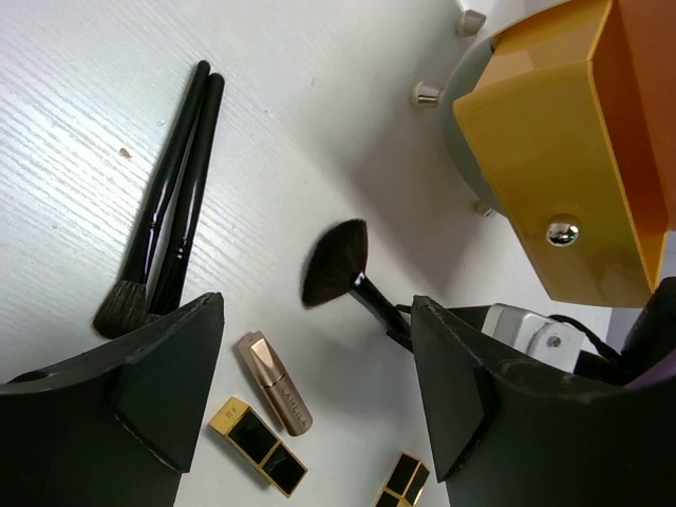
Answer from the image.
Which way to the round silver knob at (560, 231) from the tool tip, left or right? With the gripper as reference, the round silver knob at (560, 231) sits to the right.
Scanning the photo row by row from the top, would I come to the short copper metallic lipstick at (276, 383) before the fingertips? No.
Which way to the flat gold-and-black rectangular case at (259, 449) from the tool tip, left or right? With the gripper as reference, the flat gold-and-black rectangular case at (259, 449) sits to the left.
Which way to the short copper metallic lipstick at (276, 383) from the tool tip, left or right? With the gripper as reference, the short copper metallic lipstick at (276, 383) sits to the left.
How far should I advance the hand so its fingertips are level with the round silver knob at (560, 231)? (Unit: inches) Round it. The round silver knob at (560, 231) lies ahead of the gripper tips, along the gripper axis, by 5 in.
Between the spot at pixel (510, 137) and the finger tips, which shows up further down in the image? In the image, the finger tips appear further down.
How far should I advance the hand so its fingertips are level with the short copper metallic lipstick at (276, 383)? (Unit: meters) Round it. In the pointing direction, the distance still to close between the jaws and the short copper metallic lipstick at (276, 383) is 0.03 m.
